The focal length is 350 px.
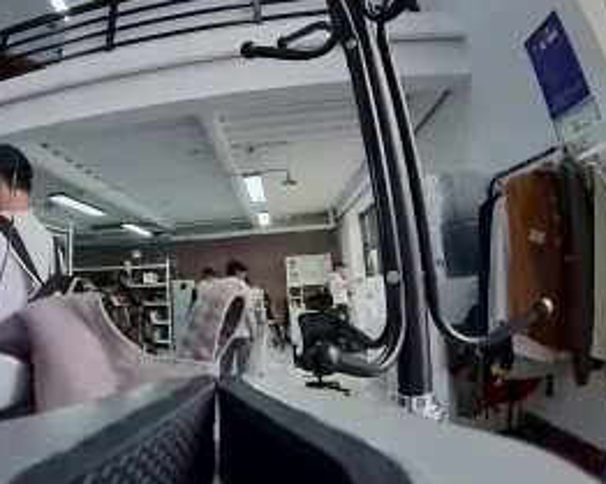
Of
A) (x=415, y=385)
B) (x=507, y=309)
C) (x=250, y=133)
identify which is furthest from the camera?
(x=250, y=133)

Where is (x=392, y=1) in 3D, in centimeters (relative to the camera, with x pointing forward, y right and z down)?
(30.5, 9.8, -23.2)

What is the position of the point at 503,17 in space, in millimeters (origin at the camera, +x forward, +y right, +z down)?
(1713, 1203, -1214)

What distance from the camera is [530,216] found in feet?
4.535

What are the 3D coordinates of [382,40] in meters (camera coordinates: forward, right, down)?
(0.356, 0.096, -0.217)

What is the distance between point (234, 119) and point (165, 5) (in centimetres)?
117.5

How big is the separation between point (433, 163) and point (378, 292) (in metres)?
1.792

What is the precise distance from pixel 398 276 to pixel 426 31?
7.994 ft

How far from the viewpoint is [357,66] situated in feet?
1.137

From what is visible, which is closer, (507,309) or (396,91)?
(396,91)

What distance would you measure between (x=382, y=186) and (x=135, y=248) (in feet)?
17.019

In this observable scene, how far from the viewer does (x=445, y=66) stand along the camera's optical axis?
2.209 meters

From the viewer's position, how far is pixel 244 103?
228.3cm

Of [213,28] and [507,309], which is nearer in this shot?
[507,309]

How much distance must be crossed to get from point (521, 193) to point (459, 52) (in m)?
1.369

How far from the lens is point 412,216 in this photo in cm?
33.7

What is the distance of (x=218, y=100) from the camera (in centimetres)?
218.6

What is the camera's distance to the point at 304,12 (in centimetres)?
241.1

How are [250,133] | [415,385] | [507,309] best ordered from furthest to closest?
[250,133] → [507,309] → [415,385]

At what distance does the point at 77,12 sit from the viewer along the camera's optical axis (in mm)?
2312

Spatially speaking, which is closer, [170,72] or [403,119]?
[403,119]

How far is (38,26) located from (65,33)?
0.401 m

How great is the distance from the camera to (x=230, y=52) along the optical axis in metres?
2.063
